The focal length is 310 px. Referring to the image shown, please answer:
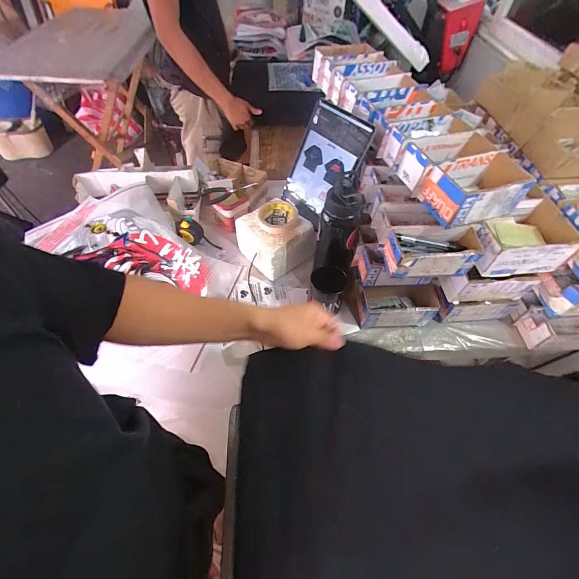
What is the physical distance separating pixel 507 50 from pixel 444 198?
1045 mm

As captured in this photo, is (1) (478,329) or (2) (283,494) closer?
(2) (283,494)

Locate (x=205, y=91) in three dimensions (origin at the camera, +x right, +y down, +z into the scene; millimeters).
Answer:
(-306, -720, 1138)

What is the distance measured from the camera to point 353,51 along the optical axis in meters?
0.81

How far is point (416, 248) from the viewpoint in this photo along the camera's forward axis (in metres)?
0.60

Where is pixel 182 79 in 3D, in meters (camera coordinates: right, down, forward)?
(-0.425, -0.837, 1.245)

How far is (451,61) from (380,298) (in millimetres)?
1136

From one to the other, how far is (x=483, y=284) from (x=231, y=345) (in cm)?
52.1

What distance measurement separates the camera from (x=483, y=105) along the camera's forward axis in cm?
86.0

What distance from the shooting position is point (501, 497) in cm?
37.5

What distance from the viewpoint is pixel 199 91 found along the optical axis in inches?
45.43

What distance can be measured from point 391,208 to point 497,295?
29.1 centimetres

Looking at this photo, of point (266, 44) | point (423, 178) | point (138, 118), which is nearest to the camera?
point (423, 178)

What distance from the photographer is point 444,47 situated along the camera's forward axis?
3.937 feet

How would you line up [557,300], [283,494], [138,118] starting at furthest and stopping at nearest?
[138,118]
[557,300]
[283,494]

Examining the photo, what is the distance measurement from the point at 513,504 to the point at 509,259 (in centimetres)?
39.5

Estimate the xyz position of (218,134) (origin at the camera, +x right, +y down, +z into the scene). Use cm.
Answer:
(-30.8, -66.9, 134.6)

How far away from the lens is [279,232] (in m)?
0.72

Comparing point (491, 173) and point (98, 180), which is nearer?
point (491, 173)

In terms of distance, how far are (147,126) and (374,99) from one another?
225.7 centimetres

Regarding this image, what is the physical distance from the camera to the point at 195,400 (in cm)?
66.3

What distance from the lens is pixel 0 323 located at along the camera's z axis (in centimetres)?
95.2
